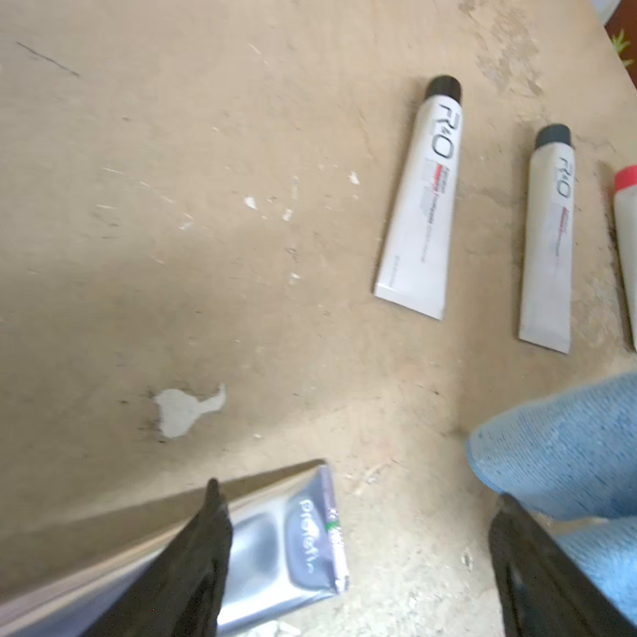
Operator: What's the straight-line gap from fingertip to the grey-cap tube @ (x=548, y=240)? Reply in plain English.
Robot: Right now, the grey-cap tube @ (x=548, y=240) is 24.9 cm from the gripper tips.
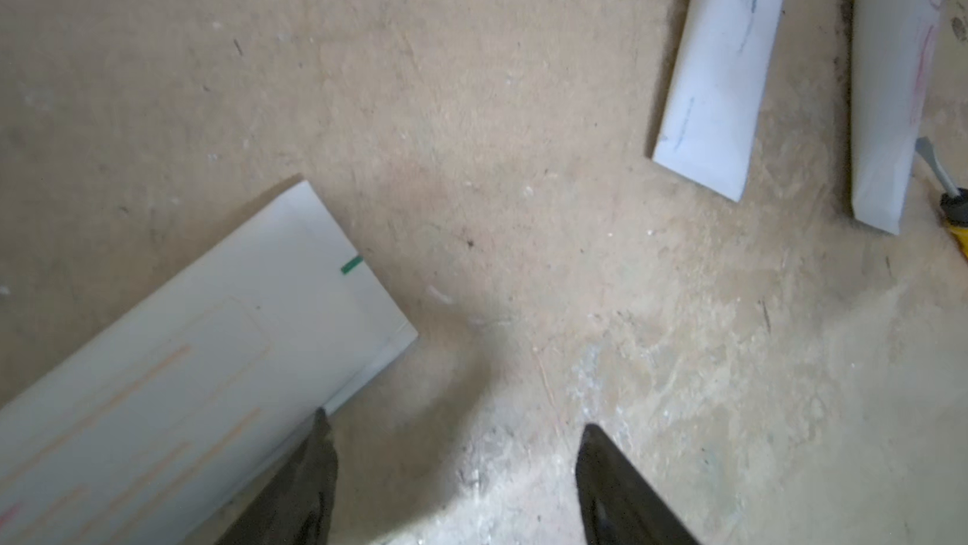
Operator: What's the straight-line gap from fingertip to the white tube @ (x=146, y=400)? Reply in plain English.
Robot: Right now, the white tube @ (x=146, y=400) is 7.3 cm from the gripper tips.
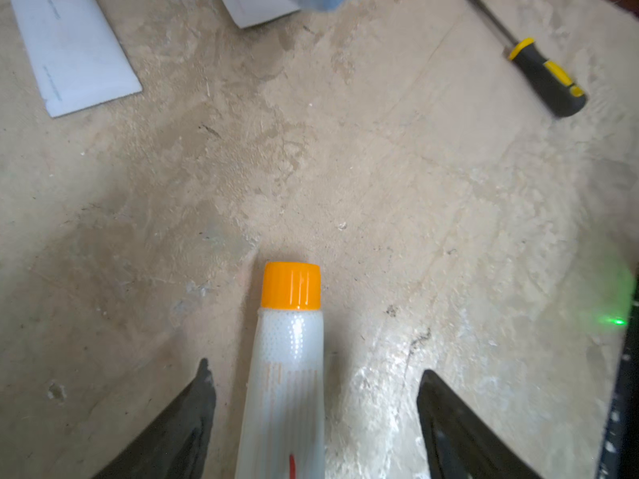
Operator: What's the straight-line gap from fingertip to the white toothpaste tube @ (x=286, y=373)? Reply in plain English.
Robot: Right now, the white toothpaste tube @ (x=286, y=373) is 2.0 cm from the gripper tips.
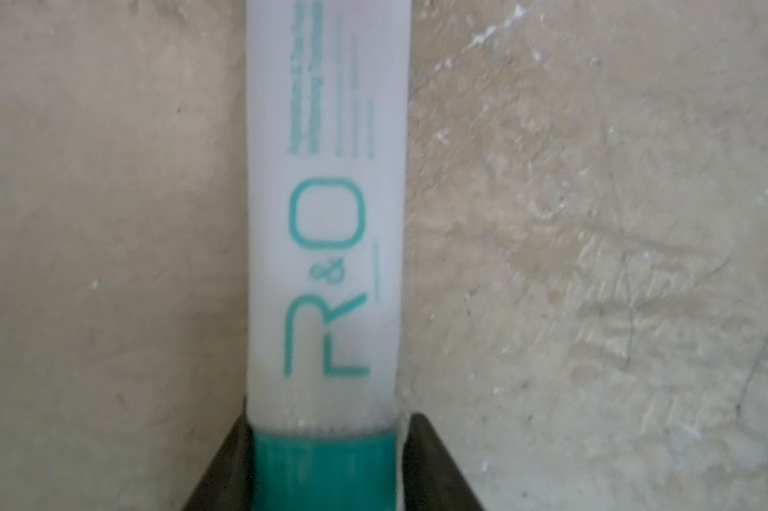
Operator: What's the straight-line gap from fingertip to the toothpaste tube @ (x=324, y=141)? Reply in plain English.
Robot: Right now, the toothpaste tube @ (x=324, y=141) is 6.2 cm from the gripper tips.
